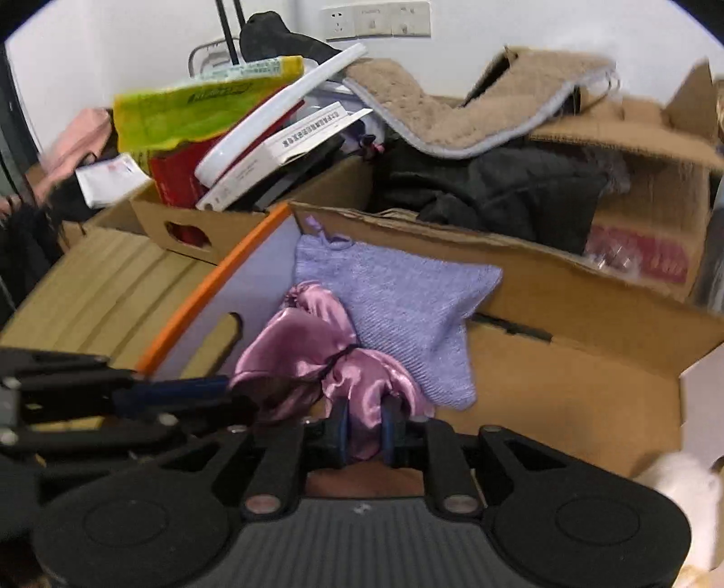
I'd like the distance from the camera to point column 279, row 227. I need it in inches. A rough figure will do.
Close to 9 in.
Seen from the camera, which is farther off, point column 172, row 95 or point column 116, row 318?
Looks like point column 116, row 318.
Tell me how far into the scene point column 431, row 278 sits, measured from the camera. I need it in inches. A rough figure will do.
Approximately 8 in.
